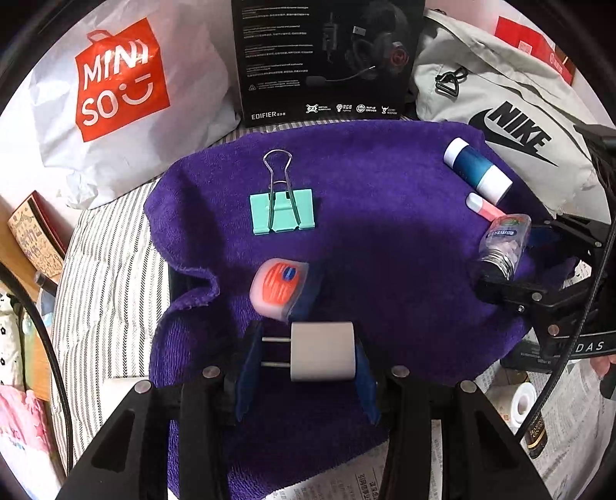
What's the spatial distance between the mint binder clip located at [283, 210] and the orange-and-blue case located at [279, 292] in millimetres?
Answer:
Around 62 millimeters.
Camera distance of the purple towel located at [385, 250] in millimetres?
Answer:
Maybe 151 millimeters.
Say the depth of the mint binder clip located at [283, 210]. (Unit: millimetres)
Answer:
It's 152 millimeters away.
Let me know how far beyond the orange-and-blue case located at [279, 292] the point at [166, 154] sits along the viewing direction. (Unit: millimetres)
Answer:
About 64 millimeters.
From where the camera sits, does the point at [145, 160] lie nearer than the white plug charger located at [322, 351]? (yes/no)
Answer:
No.
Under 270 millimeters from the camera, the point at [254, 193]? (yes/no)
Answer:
Yes.
